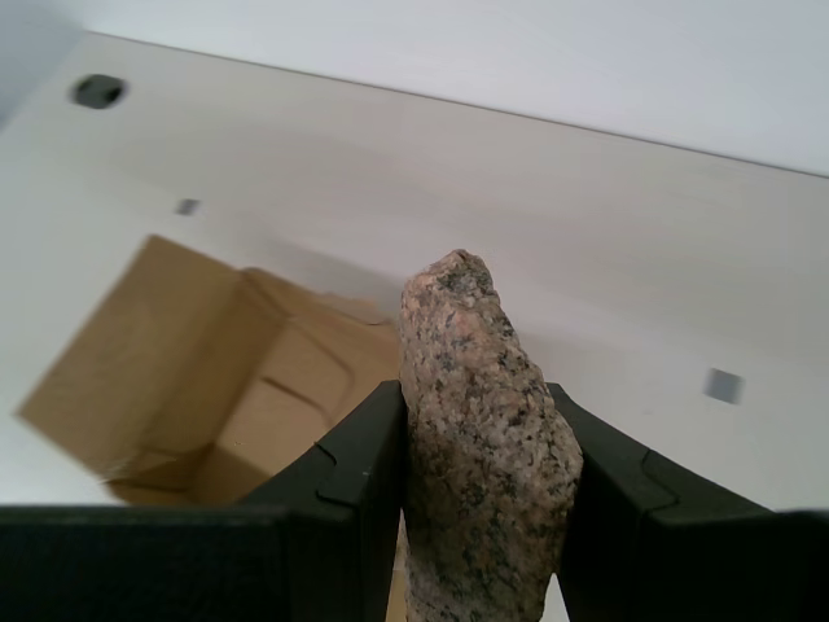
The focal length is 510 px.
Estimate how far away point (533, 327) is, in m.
0.47
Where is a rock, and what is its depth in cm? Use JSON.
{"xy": [494, 452], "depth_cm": 7.5}
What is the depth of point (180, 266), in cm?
38.2
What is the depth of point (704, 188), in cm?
50.0
